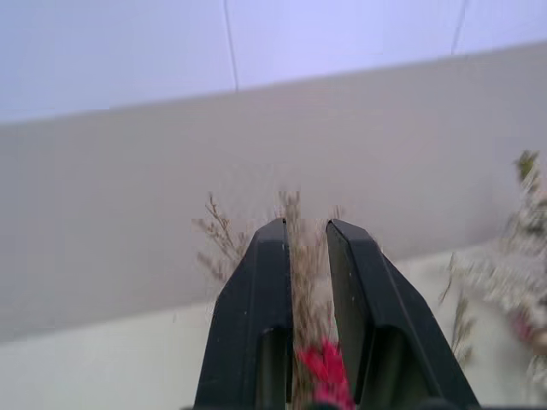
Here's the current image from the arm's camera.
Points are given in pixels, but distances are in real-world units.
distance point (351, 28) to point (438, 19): 14.9 centimeters
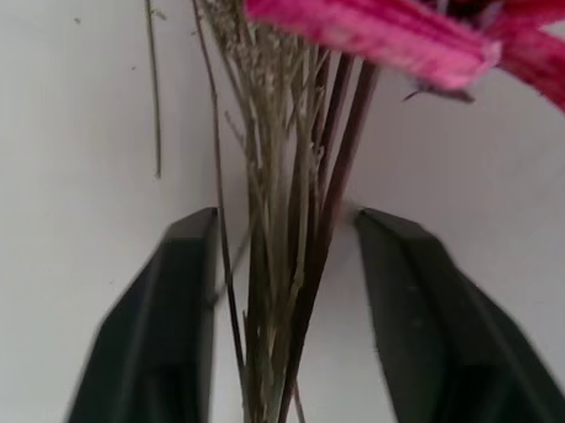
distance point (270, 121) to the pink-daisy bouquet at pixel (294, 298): 3.5 centimeters
